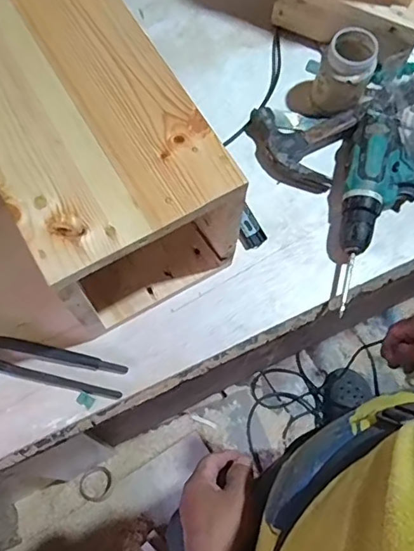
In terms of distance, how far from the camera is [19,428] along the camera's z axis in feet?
1.761

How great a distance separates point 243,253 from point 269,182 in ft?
0.356

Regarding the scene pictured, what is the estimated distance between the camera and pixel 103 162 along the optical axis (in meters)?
0.430

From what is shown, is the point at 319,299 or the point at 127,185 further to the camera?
the point at 319,299

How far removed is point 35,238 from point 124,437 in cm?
97.0

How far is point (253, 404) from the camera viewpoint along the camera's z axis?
133.4cm

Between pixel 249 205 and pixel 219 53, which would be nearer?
pixel 249 205

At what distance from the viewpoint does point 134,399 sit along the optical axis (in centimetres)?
56.9

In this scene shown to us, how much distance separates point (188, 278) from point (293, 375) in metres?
0.863

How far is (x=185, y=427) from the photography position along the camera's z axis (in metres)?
1.288

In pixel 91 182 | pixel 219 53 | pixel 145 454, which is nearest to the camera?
pixel 91 182

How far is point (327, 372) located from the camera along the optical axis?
1.379 m

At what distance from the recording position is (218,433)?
128.9 centimetres

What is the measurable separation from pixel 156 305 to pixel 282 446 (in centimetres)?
86.1

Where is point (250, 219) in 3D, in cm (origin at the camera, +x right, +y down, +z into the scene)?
(5.4, -7.0, 63.3)

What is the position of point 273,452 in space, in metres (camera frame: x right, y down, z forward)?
(0.178, 0.474, 1.292)

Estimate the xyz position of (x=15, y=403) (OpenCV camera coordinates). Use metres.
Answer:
(-0.222, 0.149, 0.547)

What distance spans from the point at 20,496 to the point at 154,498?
345 millimetres

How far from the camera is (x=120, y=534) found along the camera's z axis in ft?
3.730

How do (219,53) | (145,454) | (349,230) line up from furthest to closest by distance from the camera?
(145,454) → (219,53) → (349,230)

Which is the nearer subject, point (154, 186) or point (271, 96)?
point (154, 186)

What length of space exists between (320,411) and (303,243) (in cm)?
81.4

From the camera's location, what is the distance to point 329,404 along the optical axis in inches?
50.73
